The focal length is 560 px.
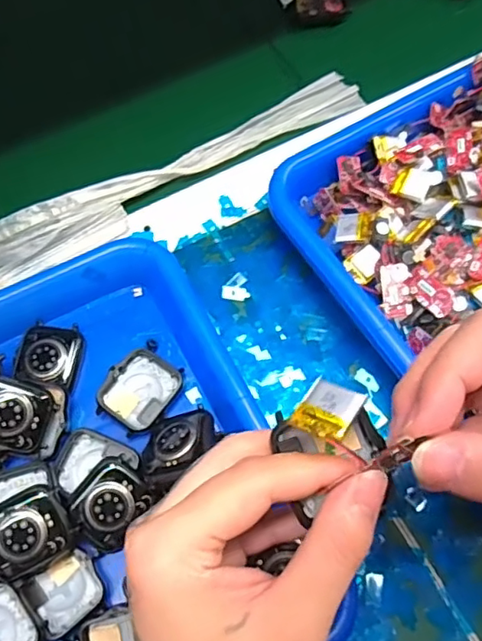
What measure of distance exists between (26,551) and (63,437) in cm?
6.2

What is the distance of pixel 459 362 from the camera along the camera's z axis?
180 mm

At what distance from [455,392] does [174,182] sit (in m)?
0.270

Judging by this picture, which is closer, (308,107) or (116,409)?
(116,409)

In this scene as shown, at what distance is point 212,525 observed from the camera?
0.177 metres

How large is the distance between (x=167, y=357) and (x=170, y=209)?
0.109 metres

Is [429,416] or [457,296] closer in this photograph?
[429,416]

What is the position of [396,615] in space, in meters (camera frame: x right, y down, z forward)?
(0.079, 0.149, 0.277)

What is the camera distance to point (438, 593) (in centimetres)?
28.2

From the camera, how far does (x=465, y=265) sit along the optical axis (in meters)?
0.322

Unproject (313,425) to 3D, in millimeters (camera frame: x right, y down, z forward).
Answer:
(25, 36, 190)

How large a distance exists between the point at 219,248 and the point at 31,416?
0.158 meters

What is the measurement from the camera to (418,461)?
0.177 m

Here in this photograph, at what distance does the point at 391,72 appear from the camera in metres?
0.527

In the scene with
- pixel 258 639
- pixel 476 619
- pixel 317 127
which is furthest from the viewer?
pixel 317 127

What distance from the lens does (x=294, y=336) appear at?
13.53 inches

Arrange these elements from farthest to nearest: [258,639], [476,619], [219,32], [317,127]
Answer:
[219,32] > [317,127] > [476,619] > [258,639]

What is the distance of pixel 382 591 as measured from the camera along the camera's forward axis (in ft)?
0.926

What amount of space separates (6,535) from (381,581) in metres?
0.190

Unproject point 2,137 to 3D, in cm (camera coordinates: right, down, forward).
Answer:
(-46.9, -36.0, 111.6)

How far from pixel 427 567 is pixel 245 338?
6.31 inches

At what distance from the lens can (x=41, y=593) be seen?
0.910ft
